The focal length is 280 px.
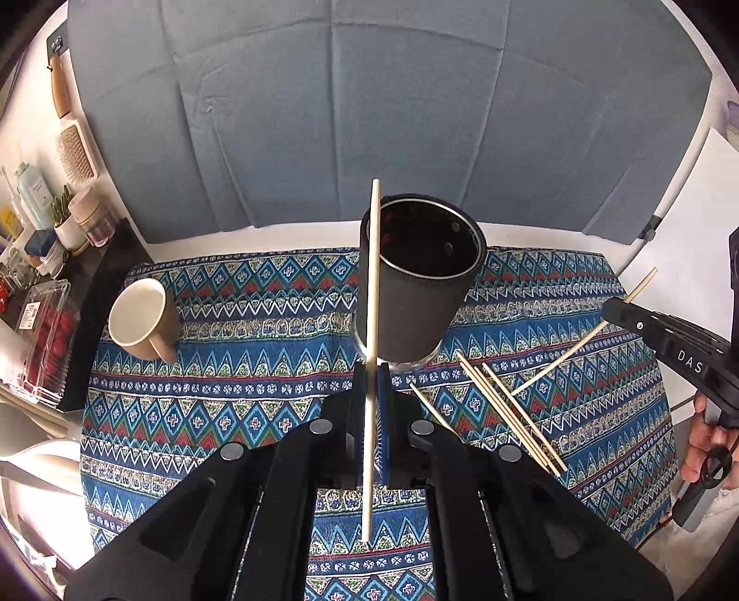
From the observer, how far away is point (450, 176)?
1.283 feet

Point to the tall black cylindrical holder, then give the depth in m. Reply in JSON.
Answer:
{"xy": [416, 286], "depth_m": 0.206}

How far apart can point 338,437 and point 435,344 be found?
0.253 m

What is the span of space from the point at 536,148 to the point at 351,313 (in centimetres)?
38.3

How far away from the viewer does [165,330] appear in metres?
0.277

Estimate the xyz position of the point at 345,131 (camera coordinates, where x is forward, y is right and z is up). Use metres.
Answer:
(0.320, -0.030, 0.219)

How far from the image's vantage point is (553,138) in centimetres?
32.0

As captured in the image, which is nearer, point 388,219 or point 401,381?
point 388,219

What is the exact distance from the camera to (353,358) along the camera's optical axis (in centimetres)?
33.4

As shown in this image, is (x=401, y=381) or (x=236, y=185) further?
(x=236, y=185)

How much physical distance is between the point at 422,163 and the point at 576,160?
287 mm

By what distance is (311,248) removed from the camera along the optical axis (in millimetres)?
430

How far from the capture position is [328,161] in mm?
358

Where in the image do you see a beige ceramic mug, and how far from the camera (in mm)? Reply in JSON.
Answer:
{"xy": [139, 318], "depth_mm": 292}

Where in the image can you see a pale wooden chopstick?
(371, 352)

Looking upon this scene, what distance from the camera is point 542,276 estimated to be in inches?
17.01

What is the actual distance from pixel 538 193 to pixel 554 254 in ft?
0.393

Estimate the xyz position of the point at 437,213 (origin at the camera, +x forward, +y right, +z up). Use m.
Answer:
(0.259, 0.067, 0.084)

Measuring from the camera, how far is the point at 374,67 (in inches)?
9.73

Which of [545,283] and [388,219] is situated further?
[545,283]
